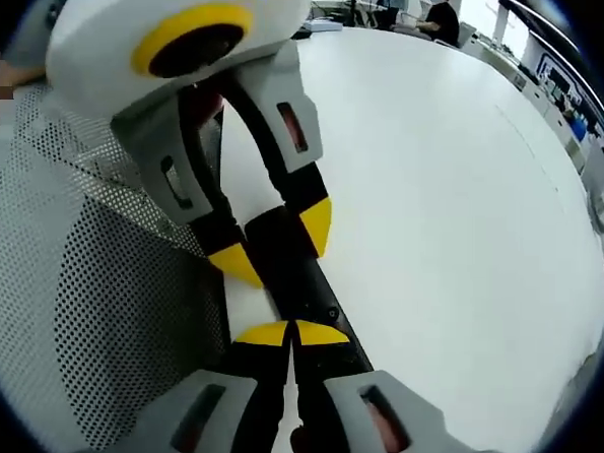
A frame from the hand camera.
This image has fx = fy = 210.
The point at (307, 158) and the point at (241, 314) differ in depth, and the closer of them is the point at (307, 158).
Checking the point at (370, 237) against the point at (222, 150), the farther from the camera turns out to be the point at (222, 150).
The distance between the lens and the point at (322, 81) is 26.2 cm.
